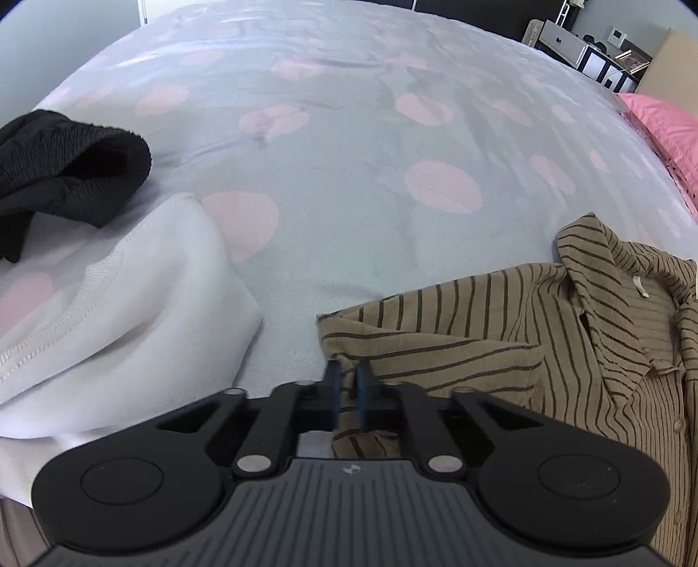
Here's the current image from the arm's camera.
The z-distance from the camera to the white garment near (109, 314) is 119mm.
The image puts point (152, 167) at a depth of 226mm.
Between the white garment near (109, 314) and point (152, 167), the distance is 170mm.
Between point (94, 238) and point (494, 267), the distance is 301mm.
